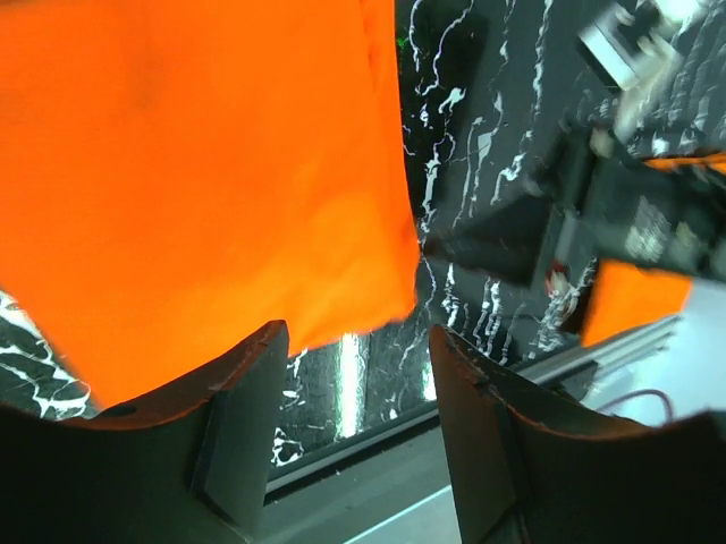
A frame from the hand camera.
> Quick one: depth of the t-shirt at pixel <204, 159> (m)? Reply in plain English.
Along the camera's viewing axis, the t-shirt at pixel <204, 159> is 0.225 m out.
> how about the spot at pixel <486, 138>, is it farther than 0.5 m from the camera
No
> Could you estimate how far the spot at pixel <546, 200> is from the camera (m)? Reply in plain English.
The spot at pixel <546, 200> sits 0.252 m from the camera.
